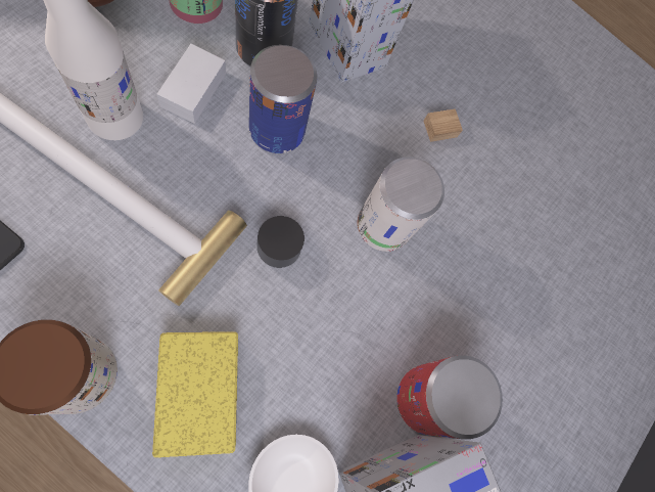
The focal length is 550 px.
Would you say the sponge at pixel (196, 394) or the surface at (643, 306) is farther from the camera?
surface at (643, 306)

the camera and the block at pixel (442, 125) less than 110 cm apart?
yes

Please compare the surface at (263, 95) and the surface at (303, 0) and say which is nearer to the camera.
surface at (263, 95)

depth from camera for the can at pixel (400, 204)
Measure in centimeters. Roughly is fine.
53

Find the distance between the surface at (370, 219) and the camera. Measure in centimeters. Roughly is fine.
59

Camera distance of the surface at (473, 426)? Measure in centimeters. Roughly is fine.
49

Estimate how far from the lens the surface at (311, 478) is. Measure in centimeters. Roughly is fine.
56

